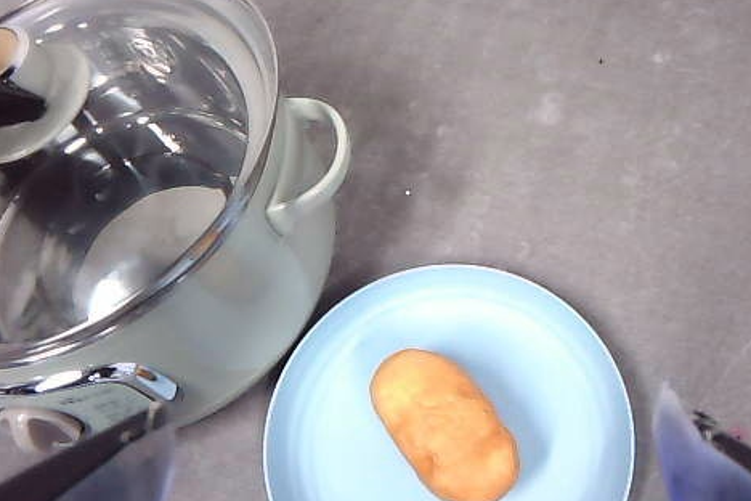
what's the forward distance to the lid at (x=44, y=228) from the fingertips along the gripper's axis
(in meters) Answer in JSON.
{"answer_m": 0.337}
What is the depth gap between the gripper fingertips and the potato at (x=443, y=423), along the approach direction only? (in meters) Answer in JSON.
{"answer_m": 0.192}
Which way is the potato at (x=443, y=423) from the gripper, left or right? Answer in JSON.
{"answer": "right"}
